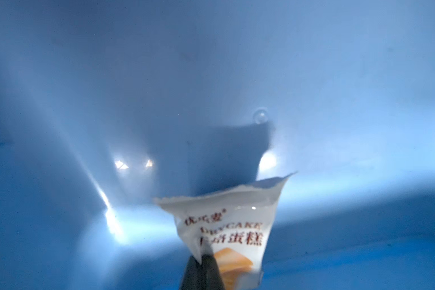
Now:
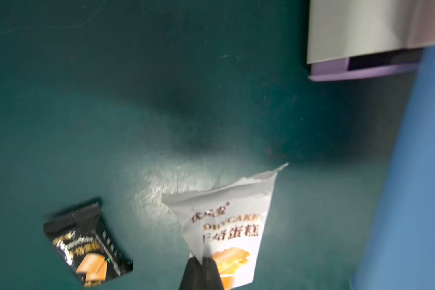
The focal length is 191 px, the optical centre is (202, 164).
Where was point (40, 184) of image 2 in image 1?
out of view
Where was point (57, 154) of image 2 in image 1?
out of view
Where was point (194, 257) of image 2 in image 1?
on the gripper
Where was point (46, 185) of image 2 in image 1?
out of view
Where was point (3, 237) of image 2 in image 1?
out of view
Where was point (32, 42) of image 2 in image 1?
out of view
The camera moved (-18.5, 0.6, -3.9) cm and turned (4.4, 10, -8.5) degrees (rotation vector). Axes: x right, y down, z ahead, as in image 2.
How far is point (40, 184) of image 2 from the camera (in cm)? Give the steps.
In image 1: out of view, so can't triangulate
Estimated depth ~ 17.1 cm
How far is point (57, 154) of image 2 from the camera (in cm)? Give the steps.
In image 1: out of view, so can't triangulate
Estimated depth ~ 16.5 cm
